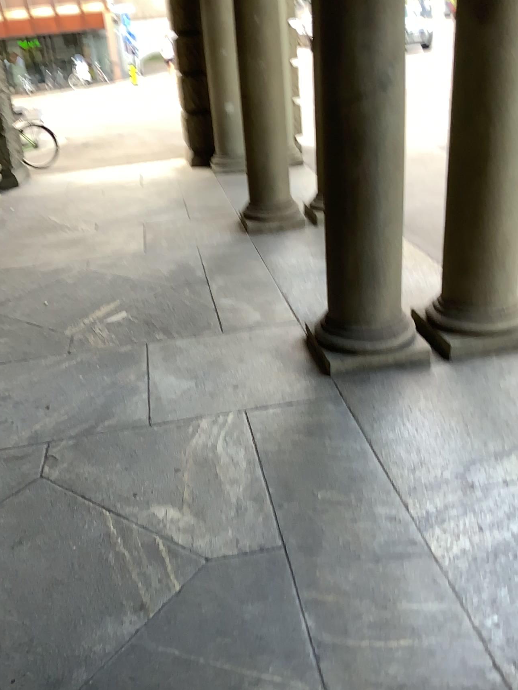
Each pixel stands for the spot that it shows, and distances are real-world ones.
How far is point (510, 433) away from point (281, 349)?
1359mm

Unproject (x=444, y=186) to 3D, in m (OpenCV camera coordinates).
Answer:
(0.99, -0.85, 3.44)

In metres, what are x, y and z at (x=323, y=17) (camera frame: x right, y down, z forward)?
(0.29, -1.48, 2.90)

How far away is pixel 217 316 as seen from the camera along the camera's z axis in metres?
4.16

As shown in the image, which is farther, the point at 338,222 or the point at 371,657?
the point at 338,222

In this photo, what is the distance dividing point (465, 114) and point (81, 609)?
2.81 meters

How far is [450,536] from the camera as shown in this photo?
231 centimetres

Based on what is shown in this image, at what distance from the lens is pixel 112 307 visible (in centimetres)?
443

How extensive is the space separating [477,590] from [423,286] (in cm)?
206

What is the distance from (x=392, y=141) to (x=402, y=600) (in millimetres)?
2177

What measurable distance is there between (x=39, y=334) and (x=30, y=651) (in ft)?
8.10

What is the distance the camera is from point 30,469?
286cm

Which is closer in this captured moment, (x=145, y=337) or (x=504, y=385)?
(x=504, y=385)

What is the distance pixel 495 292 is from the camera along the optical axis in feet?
11.5

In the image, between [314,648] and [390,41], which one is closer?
[314,648]

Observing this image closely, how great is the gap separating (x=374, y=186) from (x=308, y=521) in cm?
175

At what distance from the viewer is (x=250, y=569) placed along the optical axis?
7.39 ft

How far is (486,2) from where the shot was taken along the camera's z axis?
9.75 ft

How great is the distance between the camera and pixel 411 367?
11.1 feet

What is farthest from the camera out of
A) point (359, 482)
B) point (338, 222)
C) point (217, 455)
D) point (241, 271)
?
point (241, 271)

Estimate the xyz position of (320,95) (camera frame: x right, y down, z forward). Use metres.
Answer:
(0.29, -1.20, 3.07)

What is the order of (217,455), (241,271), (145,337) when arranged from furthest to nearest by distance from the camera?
1. (241,271)
2. (145,337)
3. (217,455)

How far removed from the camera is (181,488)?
2672 millimetres
